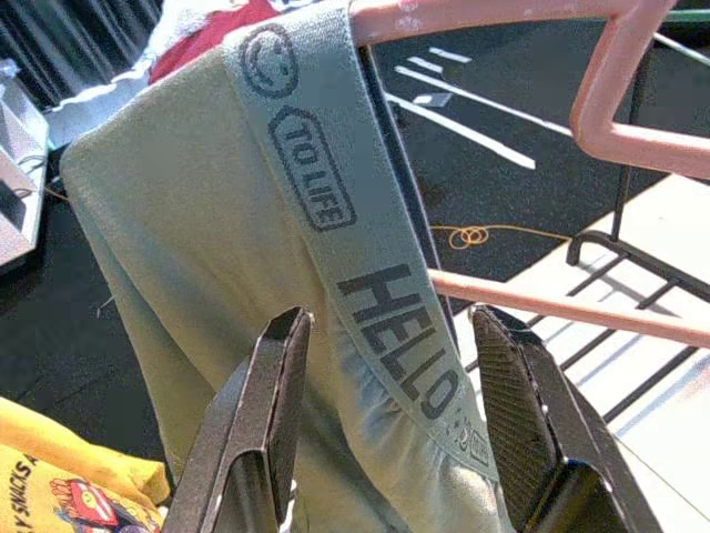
Measure how far the spot at pixel (x=591, y=291) and the spot at pixel (x=627, y=182) are from each other.
Options: 52.2 cm | 12.4 cm | 25.4 cm
Answer: 25.4 cm
Can you tell if the spot at pixel (x=591, y=291) is more than 70 cm away from the camera?
Options: Yes | No
Answer: Yes
Farther one, the spot at pixel (x=627, y=182) or the spot at pixel (x=387, y=223)?
Options: the spot at pixel (x=387, y=223) | the spot at pixel (x=627, y=182)
Answer: the spot at pixel (x=627, y=182)
Estimate depth: the spot at pixel (x=628, y=281).
Options: 192.2 cm | 100.6 cm
Answer: 100.6 cm
What's the z-distance of the spot at pixel (x=395, y=381) from the camera?
Options: 14.4 cm | 9.4 cm | 22.2 cm | 34.0 cm
Answer: 14.4 cm
does the camera sit more than 5 cm from the spot at pixel (x=513, y=399)
Options: Yes | No
Answer: Yes
Please give distance of the spot at pixel (x=513, y=399) from the spot at pixel (x=387, y=223).
Options: 1.4 cm | 6.0 cm | 2.9 cm
Answer: 6.0 cm
What depth would a depth sensor at the camera report for the spot at pixel (x=384, y=369)?
Options: 9.1 cm | 14.2 cm
Answer: 14.2 cm
